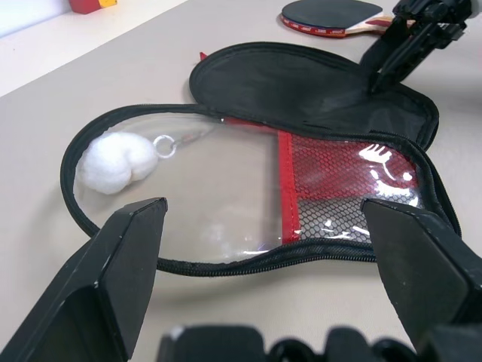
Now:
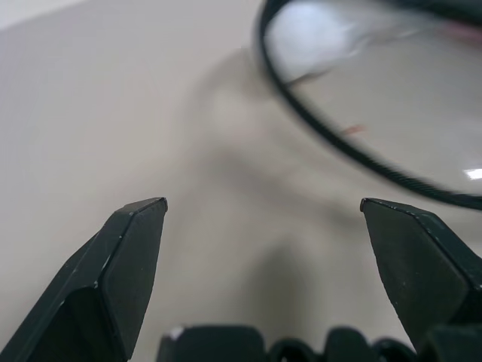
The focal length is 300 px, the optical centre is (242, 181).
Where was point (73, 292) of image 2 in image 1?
on the gripper
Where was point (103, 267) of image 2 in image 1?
on the gripper
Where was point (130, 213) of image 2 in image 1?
on the gripper
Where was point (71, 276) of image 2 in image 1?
on the gripper
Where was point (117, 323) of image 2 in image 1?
on the gripper
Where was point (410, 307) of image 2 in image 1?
on the gripper
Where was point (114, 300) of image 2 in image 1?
on the gripper
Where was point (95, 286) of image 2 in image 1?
on the gripper
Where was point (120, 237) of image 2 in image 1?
on the gripper
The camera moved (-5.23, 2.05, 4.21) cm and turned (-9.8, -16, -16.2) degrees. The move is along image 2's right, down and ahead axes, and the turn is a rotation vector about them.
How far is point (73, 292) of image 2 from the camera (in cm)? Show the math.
Match in image 1: it moves with the camera, so can't triangulate
Depth by eye ≈ 5.7 cm
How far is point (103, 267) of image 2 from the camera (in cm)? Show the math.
Match in image 1: it moves with the camera, so can't triangulate
Depth by eye ≈ 6.1 cm
